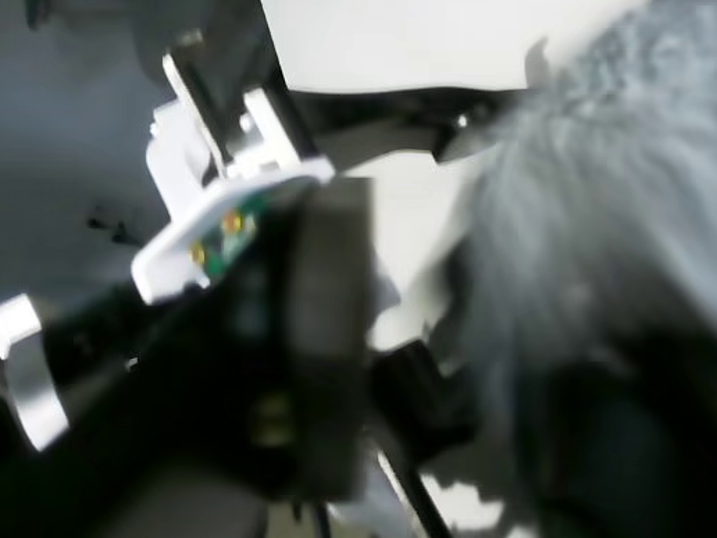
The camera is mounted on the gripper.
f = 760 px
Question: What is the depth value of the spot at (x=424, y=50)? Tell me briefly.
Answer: The depth of the spot at (x=424, y=50) is 34 centimeters.

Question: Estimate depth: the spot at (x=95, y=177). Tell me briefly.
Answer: Measured from the camera, the spot at (x=95, y=177) is 240 centimeters away.

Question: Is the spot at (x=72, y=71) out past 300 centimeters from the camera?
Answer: No

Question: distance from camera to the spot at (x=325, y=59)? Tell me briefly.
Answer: In this image, the depth of the spot at (x=325, y=59) is roughly 42 centimeters.

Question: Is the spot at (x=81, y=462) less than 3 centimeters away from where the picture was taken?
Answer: No

